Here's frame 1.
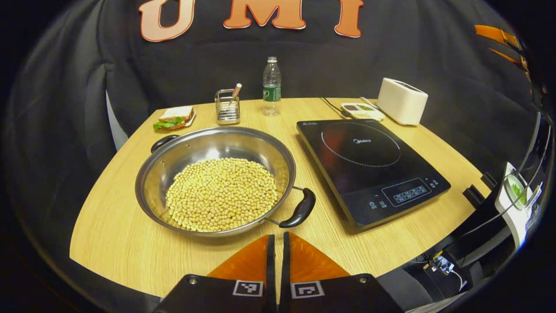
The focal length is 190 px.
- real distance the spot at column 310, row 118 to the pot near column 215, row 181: 422 mm
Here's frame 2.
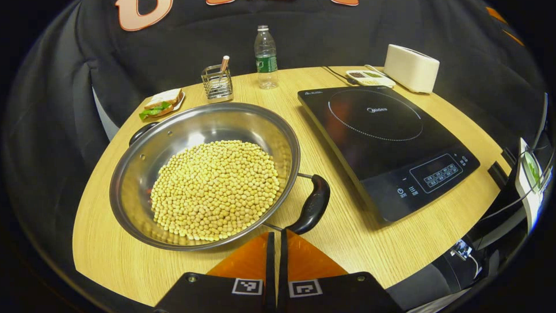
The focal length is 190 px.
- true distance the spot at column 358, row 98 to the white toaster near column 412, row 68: 321 mm
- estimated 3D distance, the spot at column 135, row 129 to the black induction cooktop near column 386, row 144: 633 mm
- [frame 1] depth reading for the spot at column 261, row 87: 821 mm
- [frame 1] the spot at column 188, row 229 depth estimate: 240 mm
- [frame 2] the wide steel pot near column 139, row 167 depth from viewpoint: 242 mm
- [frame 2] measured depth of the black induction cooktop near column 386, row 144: 244 mm
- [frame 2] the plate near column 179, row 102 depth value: 502 mm
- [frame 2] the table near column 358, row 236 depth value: 196 mm
